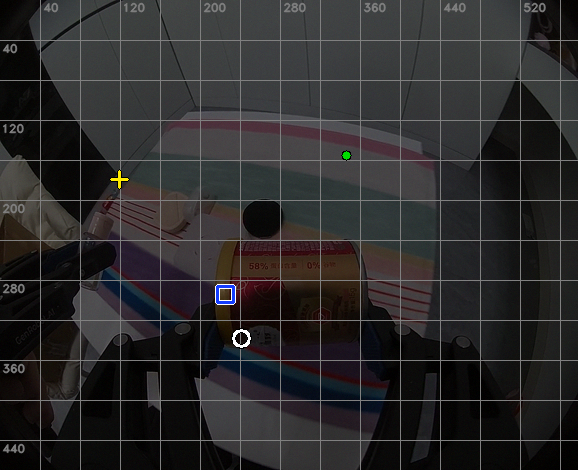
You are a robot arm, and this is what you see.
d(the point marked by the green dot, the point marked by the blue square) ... 12.3 in
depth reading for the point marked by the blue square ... 3.4 in
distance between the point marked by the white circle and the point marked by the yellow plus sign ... 56.0 in
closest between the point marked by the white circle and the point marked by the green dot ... the point marked by the white circle
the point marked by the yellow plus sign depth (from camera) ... 40.7 in
